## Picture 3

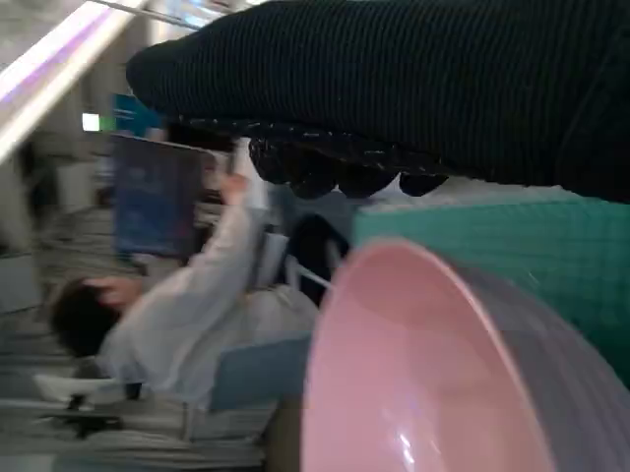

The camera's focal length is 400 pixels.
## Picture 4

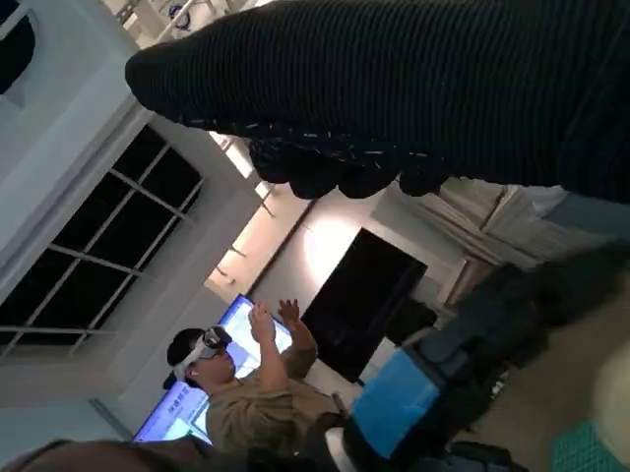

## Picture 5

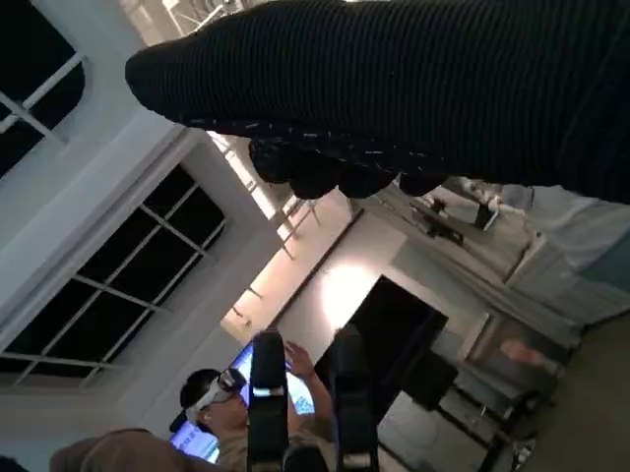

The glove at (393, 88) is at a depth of 6.4 centimeters.
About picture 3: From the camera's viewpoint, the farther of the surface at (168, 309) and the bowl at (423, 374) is the surface at (168, 309).
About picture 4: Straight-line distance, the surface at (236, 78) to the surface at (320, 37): 1.8 centimeters.
